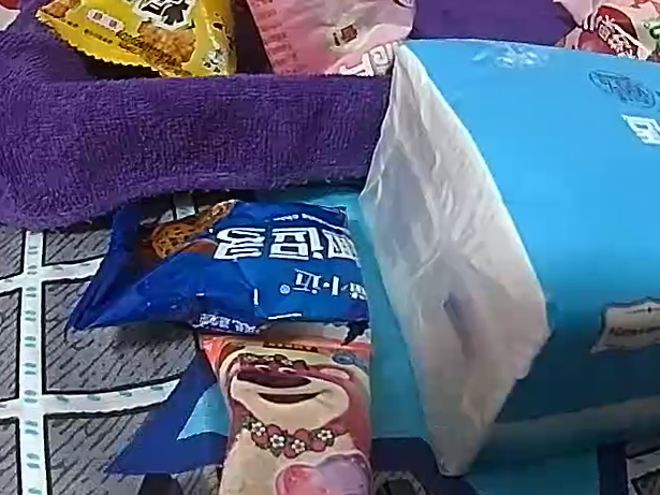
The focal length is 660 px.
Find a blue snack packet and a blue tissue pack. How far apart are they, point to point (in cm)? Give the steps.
Blue snack packet: at (243, 266), depth ≈ 13.4 cm
Blue tissue pack: at (612, 247), depth ≈ 9.7 cm
Offset across the image ≈ 6.1 cm
Depth offset = 13.4 - 9.7 = 3.7 cm
Distance = √(offset across the image² + depth offset²) = √(6.1² + 3.7²) = 7.1 cm
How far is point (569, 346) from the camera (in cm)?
9.5
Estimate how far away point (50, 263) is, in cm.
16.2
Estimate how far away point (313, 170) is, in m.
0.171
